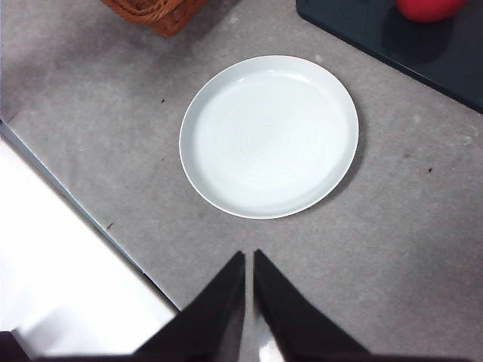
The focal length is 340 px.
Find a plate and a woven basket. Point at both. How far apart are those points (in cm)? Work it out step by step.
Plate: pixel (269, 135), depth ≈ 36.4 cm
Woven basket: pixel (167, 15), depth ≈ 39.6 cm
Difference in the image plane ≈ 18.4 cm
Depth difference = 39.6 − 36.4 = 3.2 cm
Straight-line distance = √(difference in the image plane² + depth difference²) = √(18.4² + 3.2²) = 18.7 cm
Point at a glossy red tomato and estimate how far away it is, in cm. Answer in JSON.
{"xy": [432, 13], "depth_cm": 33.5}
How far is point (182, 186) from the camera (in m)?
0.369
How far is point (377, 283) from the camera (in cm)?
30.0
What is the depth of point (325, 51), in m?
0.387
